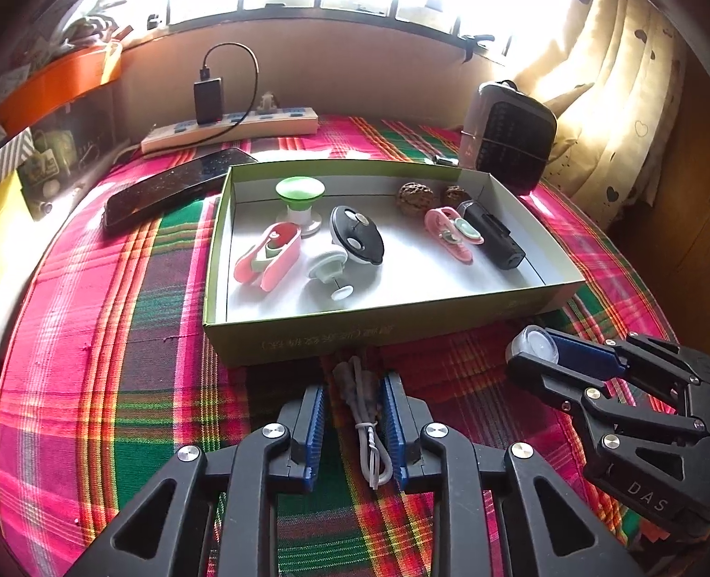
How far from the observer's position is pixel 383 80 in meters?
0.439

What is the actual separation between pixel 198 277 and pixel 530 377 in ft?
0.644

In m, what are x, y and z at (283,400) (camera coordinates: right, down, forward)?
(-0.032, 0.051, 0.119)

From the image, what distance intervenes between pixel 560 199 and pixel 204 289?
51.7 centimetres

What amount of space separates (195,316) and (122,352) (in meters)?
0.052

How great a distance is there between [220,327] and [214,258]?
0.146 ft

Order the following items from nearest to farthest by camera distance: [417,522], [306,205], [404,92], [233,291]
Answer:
[417,522], [233,291], [306,205], [404,92]

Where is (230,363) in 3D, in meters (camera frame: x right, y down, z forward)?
(-0.058, 0.034, 0.119)

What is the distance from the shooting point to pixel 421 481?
6.1 centimetres

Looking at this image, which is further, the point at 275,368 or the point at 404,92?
the point at 404,92

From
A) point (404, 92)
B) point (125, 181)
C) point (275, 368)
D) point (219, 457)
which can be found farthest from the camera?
point (404, 92)

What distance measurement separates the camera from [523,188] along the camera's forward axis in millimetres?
295

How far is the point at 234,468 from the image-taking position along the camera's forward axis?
58 mm

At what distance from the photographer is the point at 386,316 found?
12.1cm

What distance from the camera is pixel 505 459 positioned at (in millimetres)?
62

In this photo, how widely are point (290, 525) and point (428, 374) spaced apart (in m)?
0.099

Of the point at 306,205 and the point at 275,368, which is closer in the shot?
the point at 275,368

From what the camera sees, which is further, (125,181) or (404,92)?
(404,92)

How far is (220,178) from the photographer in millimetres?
225

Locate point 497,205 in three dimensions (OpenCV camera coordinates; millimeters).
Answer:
(139, -83, 246)

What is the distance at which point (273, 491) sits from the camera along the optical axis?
58 mm

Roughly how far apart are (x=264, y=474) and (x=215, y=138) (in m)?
0.392

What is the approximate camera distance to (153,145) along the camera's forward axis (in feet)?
0.914
